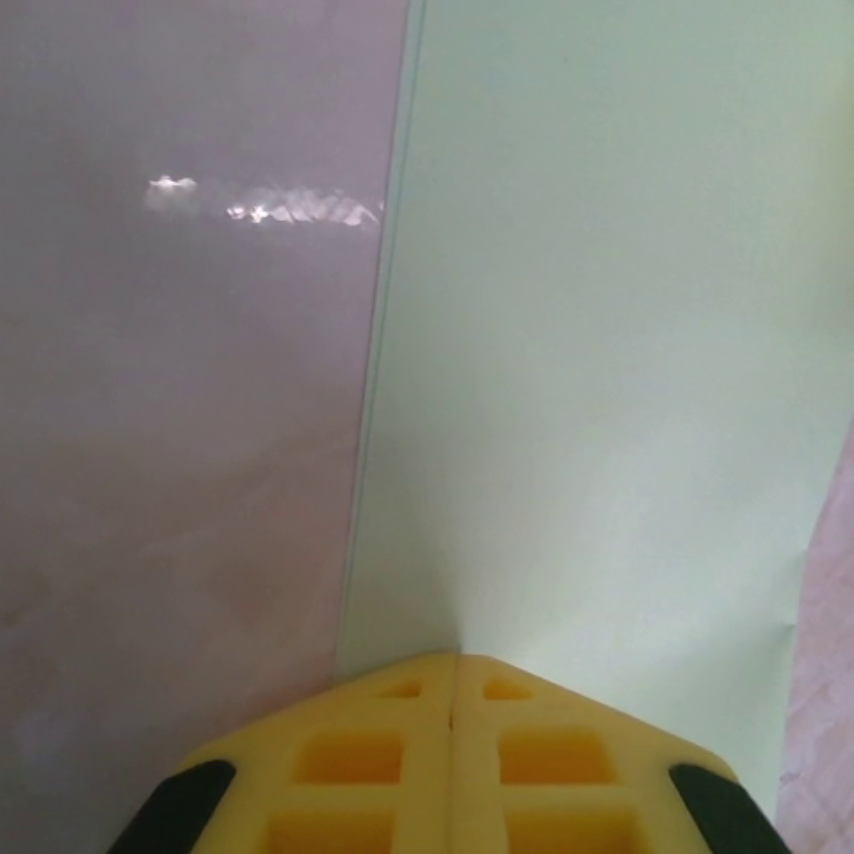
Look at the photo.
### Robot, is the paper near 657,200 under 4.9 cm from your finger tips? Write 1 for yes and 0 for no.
0

